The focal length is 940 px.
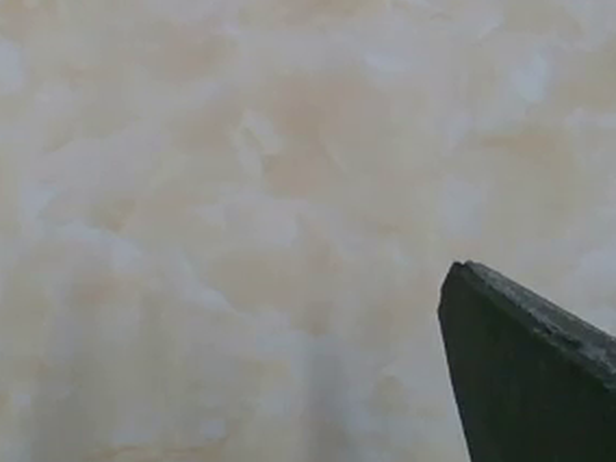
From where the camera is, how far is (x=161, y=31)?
0.269 m

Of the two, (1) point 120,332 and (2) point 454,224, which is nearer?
(1) point 120,332

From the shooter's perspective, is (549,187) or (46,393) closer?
(46,393)

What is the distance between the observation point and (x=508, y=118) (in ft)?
0.864

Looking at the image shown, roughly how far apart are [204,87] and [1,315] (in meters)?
0.085

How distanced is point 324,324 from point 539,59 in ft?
0.340

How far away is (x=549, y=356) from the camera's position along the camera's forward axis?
0.114 m

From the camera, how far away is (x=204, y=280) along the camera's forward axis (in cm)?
23.3

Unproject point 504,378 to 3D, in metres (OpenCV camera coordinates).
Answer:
(0.025, 0.019, 0.129)

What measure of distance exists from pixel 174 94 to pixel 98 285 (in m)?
0.061

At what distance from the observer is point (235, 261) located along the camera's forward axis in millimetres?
236

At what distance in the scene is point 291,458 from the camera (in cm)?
21.4

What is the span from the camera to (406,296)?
0.235 meters

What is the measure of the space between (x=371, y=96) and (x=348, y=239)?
4.6cm

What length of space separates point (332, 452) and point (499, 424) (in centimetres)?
9.0

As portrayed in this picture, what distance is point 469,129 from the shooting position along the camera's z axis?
26.0cm

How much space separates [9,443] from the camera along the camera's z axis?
0.210 m

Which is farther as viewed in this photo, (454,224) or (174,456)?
(454,224)

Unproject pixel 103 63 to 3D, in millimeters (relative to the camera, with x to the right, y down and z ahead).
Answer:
(-59, -48, 263)

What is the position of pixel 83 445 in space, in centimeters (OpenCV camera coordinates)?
(-5.1, 4.8, 21.1)

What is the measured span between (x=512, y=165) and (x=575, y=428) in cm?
15.5
